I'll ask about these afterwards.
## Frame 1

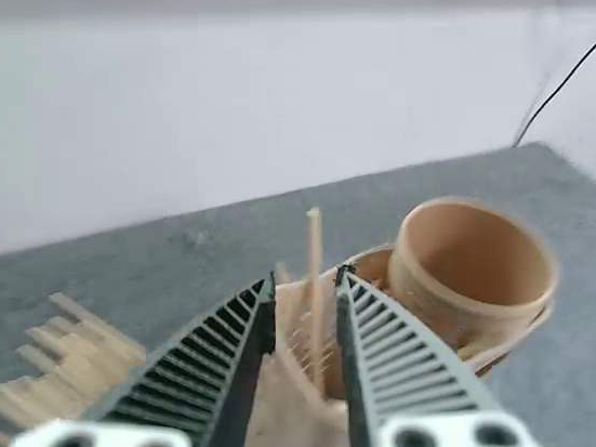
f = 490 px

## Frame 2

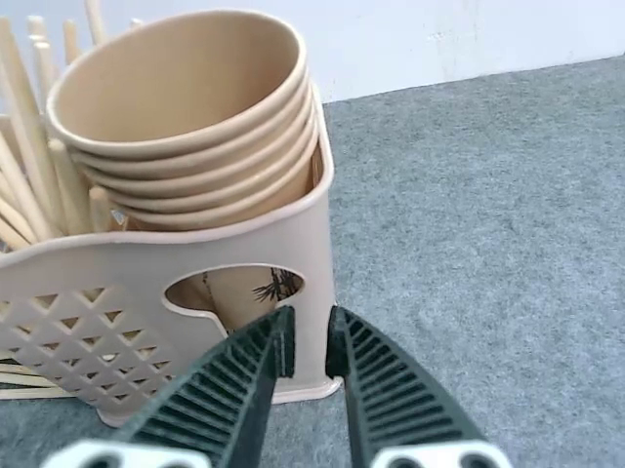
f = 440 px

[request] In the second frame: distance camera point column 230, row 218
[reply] ~13.2 cm
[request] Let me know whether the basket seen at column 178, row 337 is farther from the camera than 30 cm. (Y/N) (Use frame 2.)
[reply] N
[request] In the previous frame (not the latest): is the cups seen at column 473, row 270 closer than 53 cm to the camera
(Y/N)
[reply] Y
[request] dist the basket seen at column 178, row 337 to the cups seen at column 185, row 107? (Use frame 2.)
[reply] ~9.3 cm
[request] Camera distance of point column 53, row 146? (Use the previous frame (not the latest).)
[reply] ~41.7 cm
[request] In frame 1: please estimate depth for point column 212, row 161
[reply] ~49.7 cm
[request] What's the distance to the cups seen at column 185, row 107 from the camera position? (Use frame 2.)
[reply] ~17.1 cm
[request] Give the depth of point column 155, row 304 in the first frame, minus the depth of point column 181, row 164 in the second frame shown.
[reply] 31.9 cm
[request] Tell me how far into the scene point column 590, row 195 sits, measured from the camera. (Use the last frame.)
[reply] ~34.6 cm
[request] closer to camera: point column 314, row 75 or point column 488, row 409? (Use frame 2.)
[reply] point column 488, row 409
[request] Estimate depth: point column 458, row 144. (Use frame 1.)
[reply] ~64.8 cm
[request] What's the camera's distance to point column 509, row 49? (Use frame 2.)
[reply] ~48.3 cm
